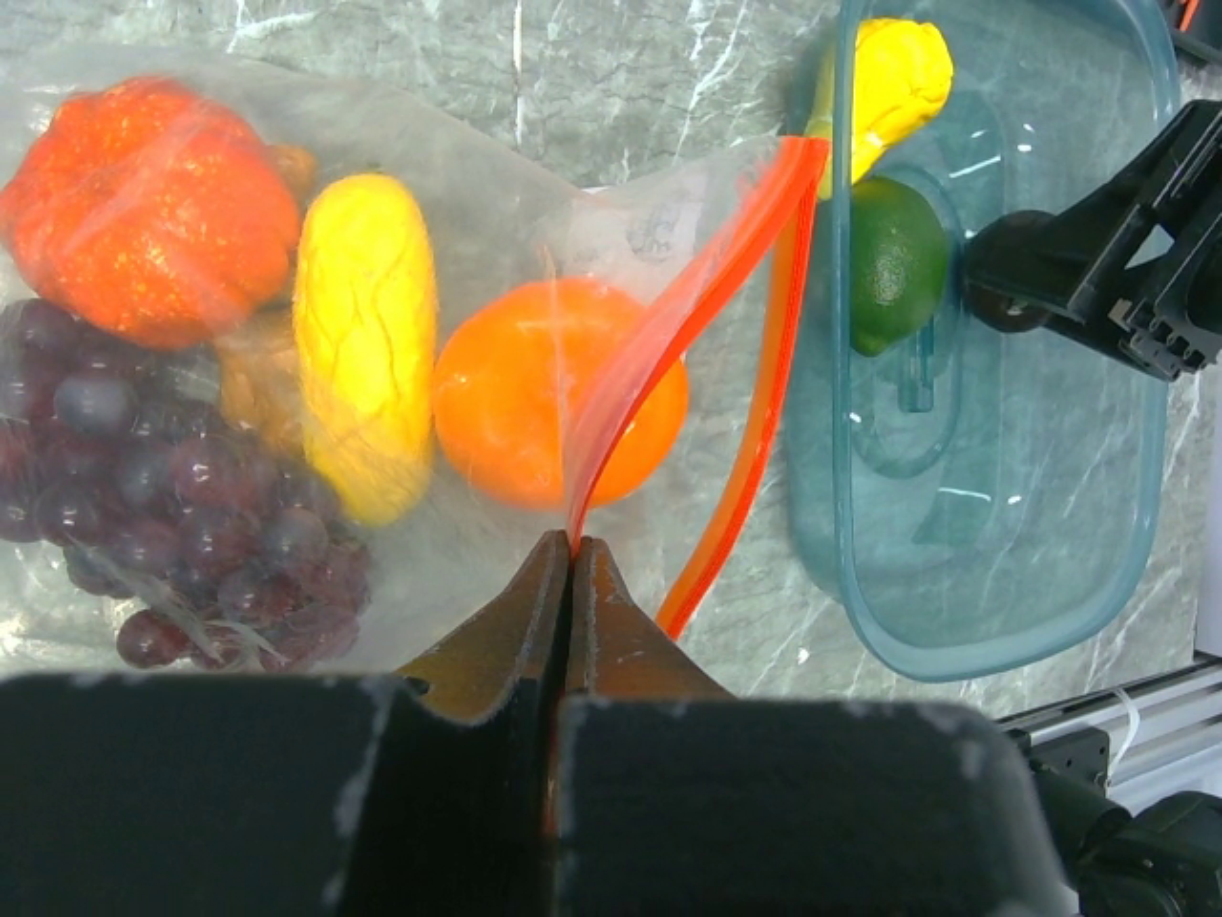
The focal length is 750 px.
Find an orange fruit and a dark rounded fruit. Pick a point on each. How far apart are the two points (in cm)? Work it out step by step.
Orange fruit: pixel (520, 363), depth ≈ 23.9 cm
Dark rounded fruit: pixel (149, 640), depth ≈ 24.6 cm
Difference in the image plane ≈ 15.4 cm
Depth difference = 24.6 - 23.9 = 0.7 cm
Distance = √(difference in the image plane² + depth difference²) = √(15.4² + 0.7²) = 15.4 cm
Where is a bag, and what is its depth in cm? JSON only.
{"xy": [337, 352], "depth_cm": 23.9}
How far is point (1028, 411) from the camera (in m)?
0.498
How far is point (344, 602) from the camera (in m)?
0.278
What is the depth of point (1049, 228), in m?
0.375
